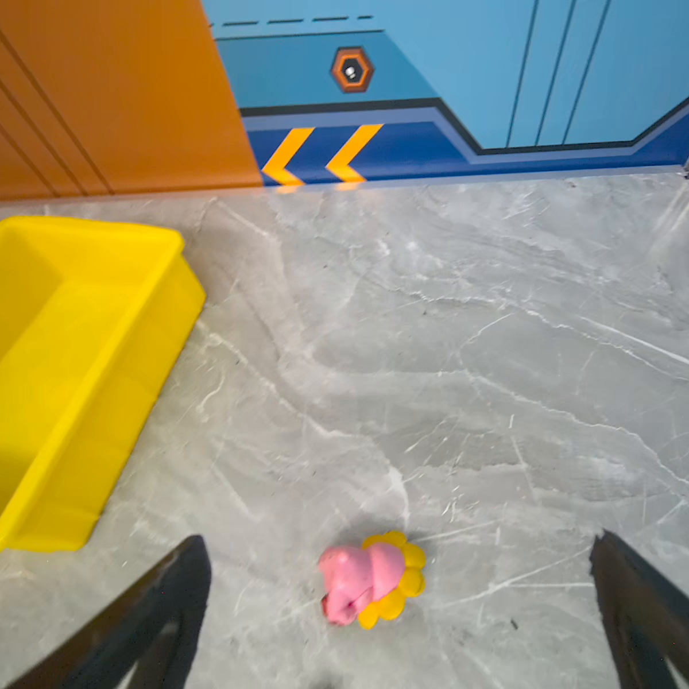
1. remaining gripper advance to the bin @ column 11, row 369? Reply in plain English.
The approach depth from the fingertips to the bin @ column 11, row 369 is about 24.3 centimeters.
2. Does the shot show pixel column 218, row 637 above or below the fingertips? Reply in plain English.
Pixel column 218, row 637 appears below the fingertips in the shot.
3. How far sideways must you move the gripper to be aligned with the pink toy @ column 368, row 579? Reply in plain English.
Measured sideways from the fingers, the position of the pink toy @ column 368, row 579 is 1.8 centimeters to the left.
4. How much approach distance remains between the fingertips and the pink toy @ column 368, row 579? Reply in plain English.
The approach depth from the fingertips to the pink toy @ column 368, row 579 is about 8.5 centimeters.
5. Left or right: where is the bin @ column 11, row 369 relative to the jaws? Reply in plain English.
With the gripper as reference, the bin @ column 11, row 369 sits to the left.
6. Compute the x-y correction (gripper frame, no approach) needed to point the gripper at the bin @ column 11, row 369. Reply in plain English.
Aligning the claw with the bin @ column 11, row 369 in the gripper's frame takes 35.2 centimeters to the left and 10.0 centimeters down.
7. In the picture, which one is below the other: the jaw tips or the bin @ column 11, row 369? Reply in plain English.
In the picture, the jaw tips are below the bin @ column 11, row 369.
